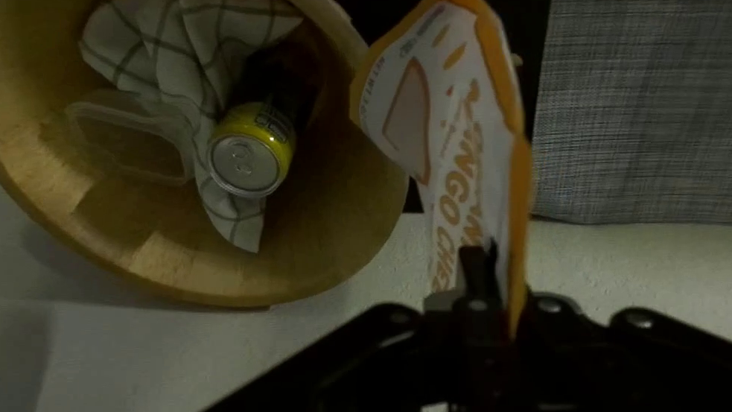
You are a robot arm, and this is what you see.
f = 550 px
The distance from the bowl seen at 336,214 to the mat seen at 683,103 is 33 centimetres.
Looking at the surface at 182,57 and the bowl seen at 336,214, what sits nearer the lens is the surface at 182,57.
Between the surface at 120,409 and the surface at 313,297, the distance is 18 centimetres.
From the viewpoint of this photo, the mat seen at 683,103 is 49 centimetres away.
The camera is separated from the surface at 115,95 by 41 centimetres.
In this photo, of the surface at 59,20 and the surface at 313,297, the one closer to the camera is the surface at 59,20.
